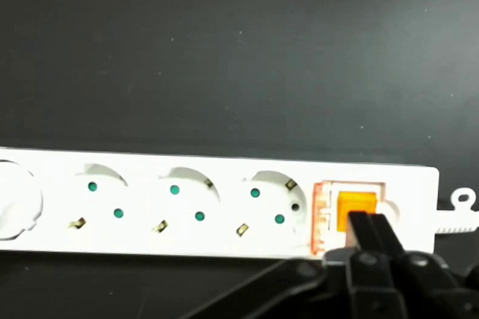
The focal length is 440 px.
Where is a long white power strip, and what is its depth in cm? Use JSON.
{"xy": [101, 202], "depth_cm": 22.8}
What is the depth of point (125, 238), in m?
0.229
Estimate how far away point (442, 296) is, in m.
0.104
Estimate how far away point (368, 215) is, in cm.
16.4
